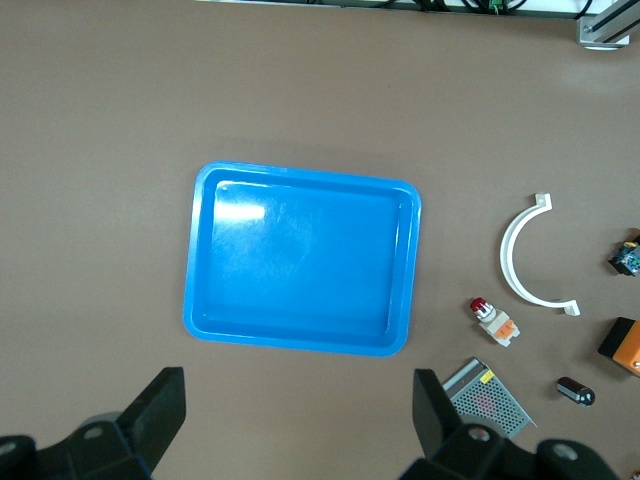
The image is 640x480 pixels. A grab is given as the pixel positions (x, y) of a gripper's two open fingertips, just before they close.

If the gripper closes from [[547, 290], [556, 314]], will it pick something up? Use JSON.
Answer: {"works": true}

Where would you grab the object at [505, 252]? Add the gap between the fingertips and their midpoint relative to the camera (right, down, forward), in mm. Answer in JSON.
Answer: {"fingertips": [[494, 270], [514, 265]], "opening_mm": 34, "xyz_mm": [287, 38, 611]}

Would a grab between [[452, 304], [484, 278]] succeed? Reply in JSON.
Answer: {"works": false, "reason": "misses"}

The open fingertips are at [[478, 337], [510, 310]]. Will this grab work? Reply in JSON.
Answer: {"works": true}

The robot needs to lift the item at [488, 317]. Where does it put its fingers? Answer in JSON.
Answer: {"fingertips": [[477, 333], [502, 306]]}

